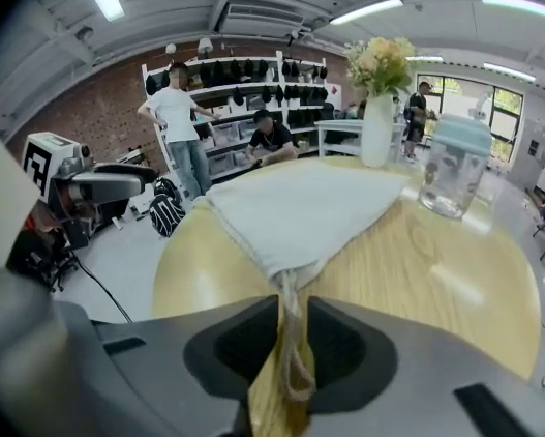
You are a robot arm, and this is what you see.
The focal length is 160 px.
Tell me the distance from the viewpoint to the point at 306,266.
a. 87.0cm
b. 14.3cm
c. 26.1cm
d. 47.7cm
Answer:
b
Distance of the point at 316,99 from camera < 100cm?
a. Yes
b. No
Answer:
b
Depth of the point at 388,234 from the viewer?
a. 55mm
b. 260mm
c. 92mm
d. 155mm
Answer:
d
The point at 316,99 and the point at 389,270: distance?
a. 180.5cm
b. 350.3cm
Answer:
b
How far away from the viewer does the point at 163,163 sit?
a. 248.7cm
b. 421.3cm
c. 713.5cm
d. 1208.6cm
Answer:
a
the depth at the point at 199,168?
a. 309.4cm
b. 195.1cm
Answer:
b
